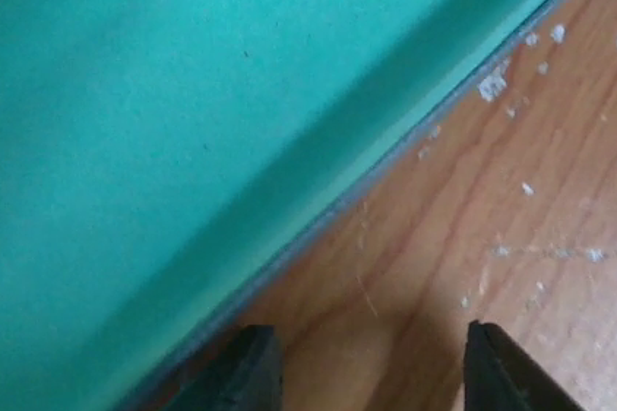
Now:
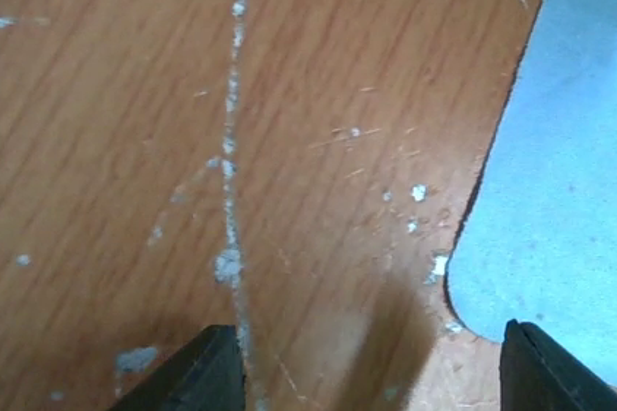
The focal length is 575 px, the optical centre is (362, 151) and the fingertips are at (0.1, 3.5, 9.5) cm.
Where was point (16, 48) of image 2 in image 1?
[607, 280]
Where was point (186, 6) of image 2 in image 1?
out of view
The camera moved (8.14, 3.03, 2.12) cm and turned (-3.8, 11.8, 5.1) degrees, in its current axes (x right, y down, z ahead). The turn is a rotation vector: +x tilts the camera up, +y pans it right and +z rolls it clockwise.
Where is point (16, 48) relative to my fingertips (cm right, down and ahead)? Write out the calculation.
Same point in image 1: (607, 280)
Lens distortion: small
Without the rotation = (607, 280) rotated by (3.8, -11.8, -5.1) degrees = (483, 218)
Shift in x = 483 − 16 = 467 px
Pixels from centre = 483 − 362 = 121 px
Depth = (focal length × move right − pixels from centre × move ahead) ÷ shift = (575 × 8.14 − 121 × 2.12) ÷ 467 = (4680.5 − 256.52) ÷ 467 = 4423.98 ÷ 467 = 9.5 cm
Right of the camera = (x − centre x) × depth ÷ focal length = (16 − 362) × 9.5 ÷ 575 = -5.7 cm
Down from the camera = (y − centre y) × depth ÷ focal length = (48 − 151) × 9.5 ÷ 575 = -1.7 cm
From the fingertips = (right, down, depth) − fingertips = (-5.7, -1.7, 9.5) − (0.1, 3.5, 9.5) = (-5.8, -5.2, 0.0) cm
Would closing now pinch that exact spot? no
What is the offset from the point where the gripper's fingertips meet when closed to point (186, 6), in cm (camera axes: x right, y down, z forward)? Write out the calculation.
Same point in image 1: out of view, so can't triangulate
Depth by eye ≈ 10.2 cm
Right of the camera = (x − centre x) × depth ÷ focal length = (186 − 362) × 10.2 ÷ 575 = -3.1 cm
Down from the camera = (y − centre y) × depth ÷ focal length = (6 − 151) × 10.2 ÷ 575 = -2.6 cm
From the fingertips = (right, down, depth) − fingertips = (-3.1, -2.6, 10.2) − (0.1, 3.5, 9.5) = (-3.2, -6.1, 0.7) cm
Would closing now pinch that exact spot? no
